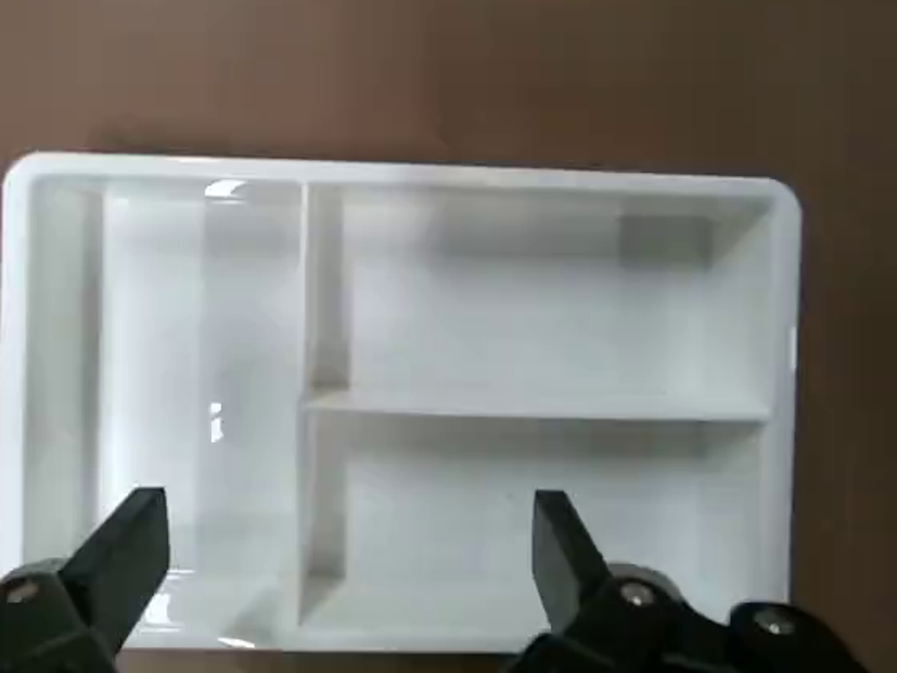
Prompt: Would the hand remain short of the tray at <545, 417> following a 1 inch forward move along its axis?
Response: Yes

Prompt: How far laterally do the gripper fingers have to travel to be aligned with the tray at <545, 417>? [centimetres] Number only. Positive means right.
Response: +6.1

